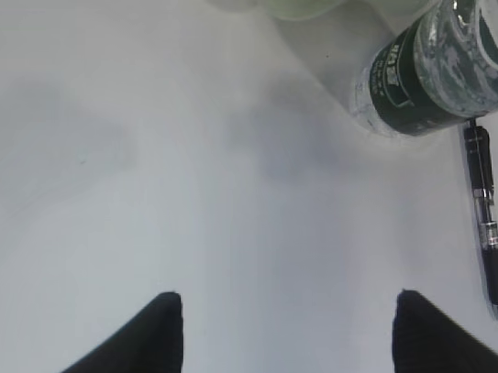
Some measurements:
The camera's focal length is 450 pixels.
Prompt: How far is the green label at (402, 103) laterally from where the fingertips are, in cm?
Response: 6.2cm to the right

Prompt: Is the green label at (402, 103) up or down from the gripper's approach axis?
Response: up

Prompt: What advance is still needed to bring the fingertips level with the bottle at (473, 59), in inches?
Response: 3.7in

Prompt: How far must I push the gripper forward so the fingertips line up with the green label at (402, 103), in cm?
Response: 14.5cm

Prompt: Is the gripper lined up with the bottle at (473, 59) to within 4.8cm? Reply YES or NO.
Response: NO

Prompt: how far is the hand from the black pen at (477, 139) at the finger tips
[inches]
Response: 9.4in

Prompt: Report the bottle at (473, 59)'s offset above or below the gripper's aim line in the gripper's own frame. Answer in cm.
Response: 6.2cm up

